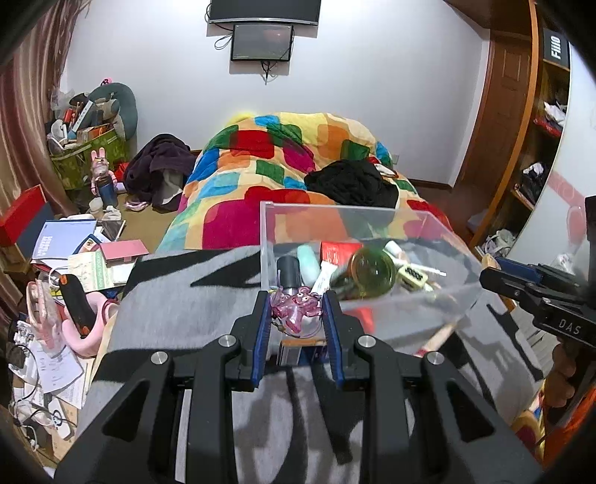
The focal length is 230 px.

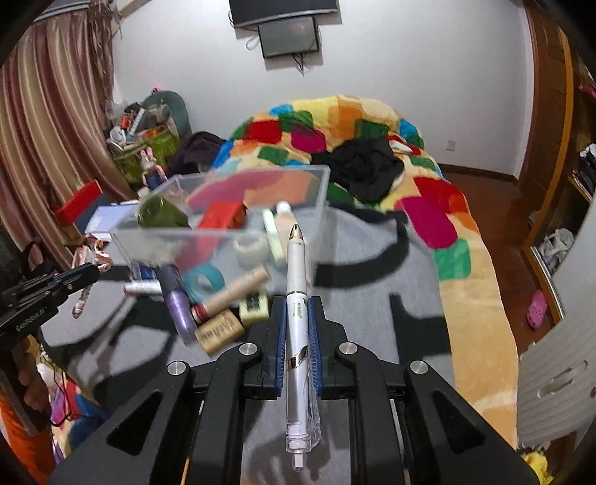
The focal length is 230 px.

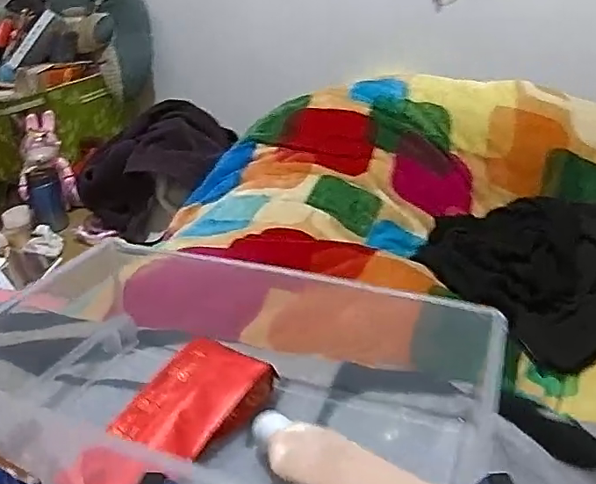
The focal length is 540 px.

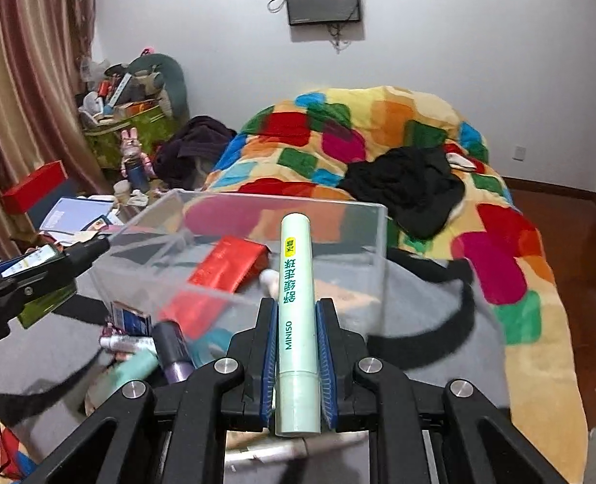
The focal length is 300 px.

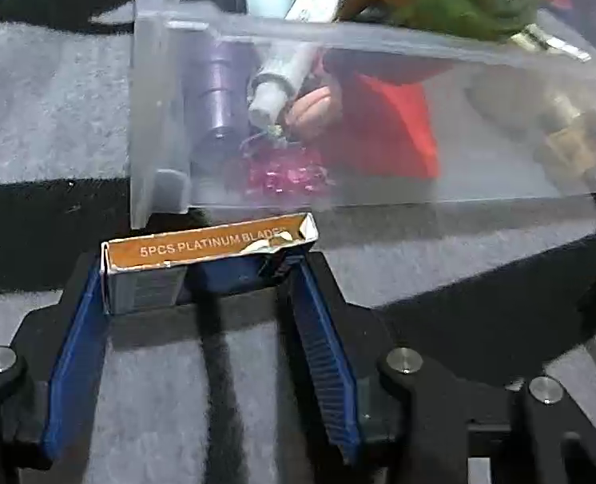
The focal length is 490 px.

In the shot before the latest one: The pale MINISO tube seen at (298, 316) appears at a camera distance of 111mm.
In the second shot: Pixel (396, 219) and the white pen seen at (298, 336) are 236mm apart.
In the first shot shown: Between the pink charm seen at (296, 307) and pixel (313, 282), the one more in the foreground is the pink charm seen at (296, 307).
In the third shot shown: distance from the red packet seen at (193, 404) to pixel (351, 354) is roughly 96mm
